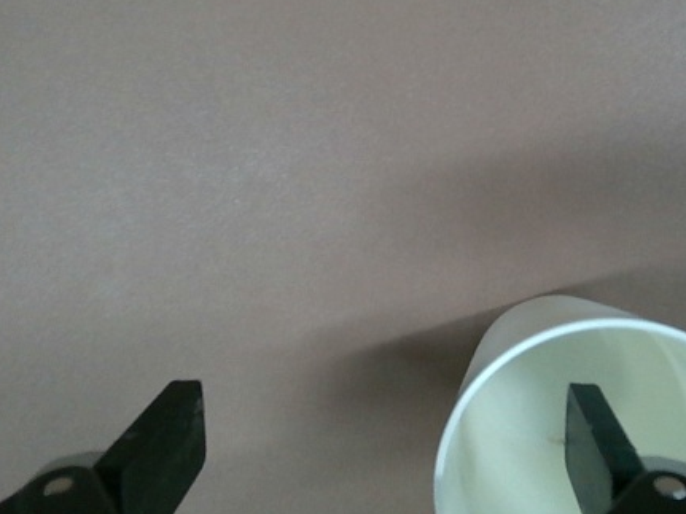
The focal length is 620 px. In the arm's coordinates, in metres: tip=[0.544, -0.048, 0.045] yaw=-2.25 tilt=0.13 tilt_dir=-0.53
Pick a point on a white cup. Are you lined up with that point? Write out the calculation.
White cup: pixel (685, 404)
Spot straight below the gripper: (397, 368)
Error right in the image ≈ 0.090 m
Error up in the image ≈ -0.006 m
Image right, in the arm's axes = (cos(yaw), sin(yaw)) = (cos(-2.25), sin(-2.25)) = (-0.628, -0.778)
Image up, in the arm's axes = (-sin(yaw), cos(yaw)) = (0.778, -0.628)
Move = error right × image right + error up × image up = 0.090 × (-0.628, -0.778) + (-0.006) × (0.778, -0.628) = (-0.061, -0.066) m
New position = tip + move = (0.544, -0.048) + (-0.061, -0.066) = (0.483, -0.114) m
Distance to move = √((-0.061)² + (-0.066)²) = 0.090 m
Lined up (within 0.02 m)? 0.090 ≥ 0.02, so no
